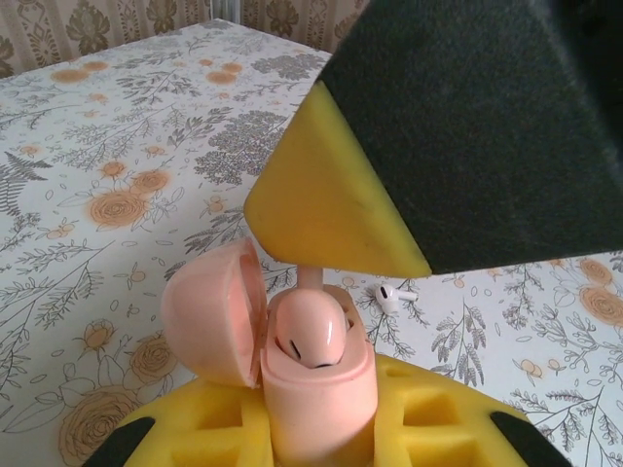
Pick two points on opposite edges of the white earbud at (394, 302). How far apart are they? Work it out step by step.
Real size ≈ 1.7 cm
Edge pixels: (391, 314), (398, 290)
Size in pixels = √((398 − 391)² + (314 − 290)²) = 25 px
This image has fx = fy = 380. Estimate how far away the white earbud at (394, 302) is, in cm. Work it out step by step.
Depth = focal length × real size / size in pixels = 380 × 1.7 / 25 = 25.8 cm
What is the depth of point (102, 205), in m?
0.306
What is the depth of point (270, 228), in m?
0.077
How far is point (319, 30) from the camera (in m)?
0.683
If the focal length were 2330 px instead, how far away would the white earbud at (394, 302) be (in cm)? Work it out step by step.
Depth = focal length × real size / size in pixels = 2330 × 1.7 / 25 = 158.4 cm
